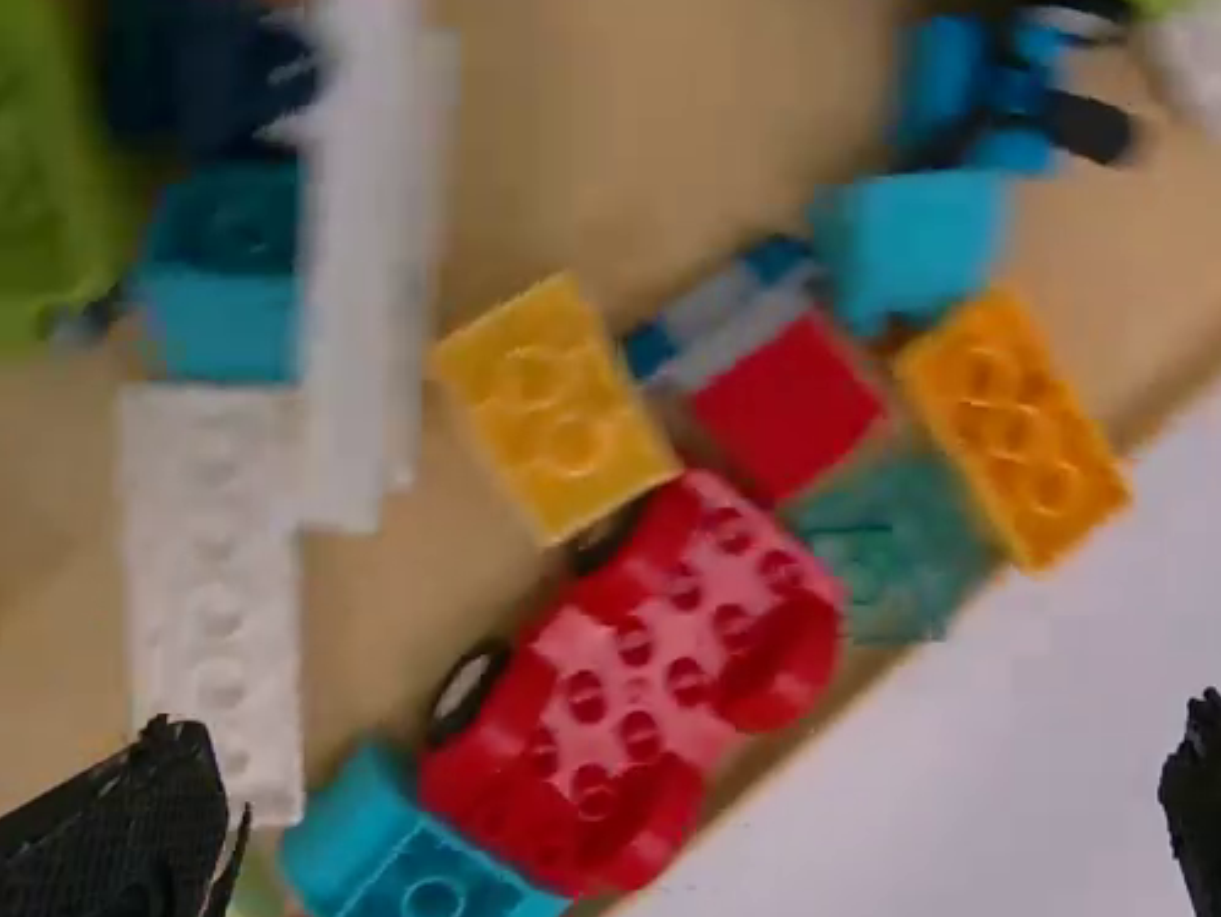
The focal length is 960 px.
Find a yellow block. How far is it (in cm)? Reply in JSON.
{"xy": [555, 405], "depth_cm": 19.7}
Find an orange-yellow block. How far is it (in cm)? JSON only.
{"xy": [1016, 427], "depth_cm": 22.0}
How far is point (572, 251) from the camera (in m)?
0.22
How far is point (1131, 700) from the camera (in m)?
0.27
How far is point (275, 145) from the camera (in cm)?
17.8
